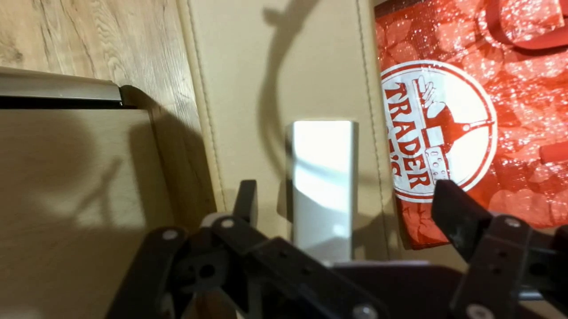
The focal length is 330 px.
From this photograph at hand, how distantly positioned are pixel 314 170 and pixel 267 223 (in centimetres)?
4.3

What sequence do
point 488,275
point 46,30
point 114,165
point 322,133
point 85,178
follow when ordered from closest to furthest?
point 488,275, point 322,133, point 85,178, point 114,165, point 46,30

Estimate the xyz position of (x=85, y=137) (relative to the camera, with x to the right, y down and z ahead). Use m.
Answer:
(-0.410, -0.048, 0.667)

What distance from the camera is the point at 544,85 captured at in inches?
13.17

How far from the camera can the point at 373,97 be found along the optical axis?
169mm

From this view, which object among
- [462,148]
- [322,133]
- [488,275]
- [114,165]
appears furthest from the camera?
[114,165]

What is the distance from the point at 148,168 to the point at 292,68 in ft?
2.582

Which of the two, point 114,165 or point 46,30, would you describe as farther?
point 46,30

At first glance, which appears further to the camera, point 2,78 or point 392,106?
point 2,78

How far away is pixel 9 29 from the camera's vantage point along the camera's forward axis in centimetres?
92.4

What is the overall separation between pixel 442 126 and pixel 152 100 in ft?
2.550

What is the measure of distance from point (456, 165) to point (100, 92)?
76.2 centimetres

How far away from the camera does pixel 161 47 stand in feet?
2.866

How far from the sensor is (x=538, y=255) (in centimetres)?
11.0

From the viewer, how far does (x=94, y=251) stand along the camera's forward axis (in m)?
0.643

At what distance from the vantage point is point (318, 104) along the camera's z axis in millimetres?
172

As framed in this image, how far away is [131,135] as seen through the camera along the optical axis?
0.817 m

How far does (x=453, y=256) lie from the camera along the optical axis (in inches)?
16.19

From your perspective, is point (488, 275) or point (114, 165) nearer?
point (488, 275)

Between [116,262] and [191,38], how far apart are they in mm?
673

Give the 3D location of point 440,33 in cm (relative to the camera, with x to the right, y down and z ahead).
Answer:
(16.4, -13.5, 34.6)

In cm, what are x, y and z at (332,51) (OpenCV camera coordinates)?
(2.4, -5.6, 16.7)

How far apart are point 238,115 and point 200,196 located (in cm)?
78.7
